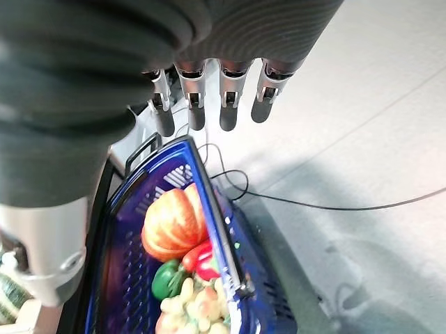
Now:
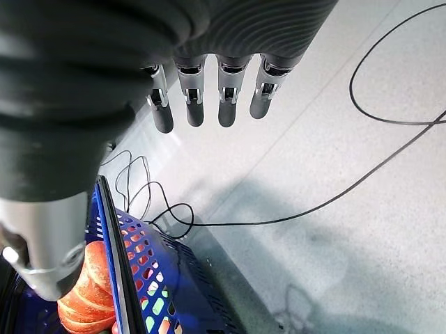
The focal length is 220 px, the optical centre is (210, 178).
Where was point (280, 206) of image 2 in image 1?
[343, 196]
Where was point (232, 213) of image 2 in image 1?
[289, 191]
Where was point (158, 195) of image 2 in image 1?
[215, 157]
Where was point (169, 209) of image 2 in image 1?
[225, 172]
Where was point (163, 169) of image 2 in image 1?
[223, 133]
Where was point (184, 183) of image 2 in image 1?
[243, 151]
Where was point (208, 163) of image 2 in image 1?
[272, 137]
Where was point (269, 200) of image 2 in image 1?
[332, 187]
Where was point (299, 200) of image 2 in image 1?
[366, 194]
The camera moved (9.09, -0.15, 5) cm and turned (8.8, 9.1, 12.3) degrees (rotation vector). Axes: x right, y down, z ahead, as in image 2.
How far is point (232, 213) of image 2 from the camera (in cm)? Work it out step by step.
Match in image 1: (289, 191)
Lens distortion: small
Corrected for the turn = (289, 191) rotated by (-8.8, -9.1, -12.3) degrees = (257, 211)
Shift in x = 257 − 232 = 25 px
Pixels from centre = 257 − 210 = 47 px
Depth = (focal length × move right − pixels from centre × move ahead) ÷ shift = (220 × 9.09 − 47 × 5) ÷ 25 = (1999.8 − 235) ÷ 25 = 1764.8 ÷ 25 = 70.6 cm
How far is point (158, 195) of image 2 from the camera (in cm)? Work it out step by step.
Match in image 1: (215, 157)
Lens distortion: small
Corrected for the turn = (215, 157) rotated by (-8.8, -9.1, -12.3) degrees = (179, 194)
Shift in x = 179 − 158 = 21 px
Pixels from centre = 179 − 210 = -31 px
Depth = (focal length × move right − pixels from centre × move ahead) ÷ shift = (220 × 9.09 − (-31) × 5) ÷ 21 = (1999.8 − (-155)) ÷ 21 = 2154.8 ÷ 21 = 102.6 cm
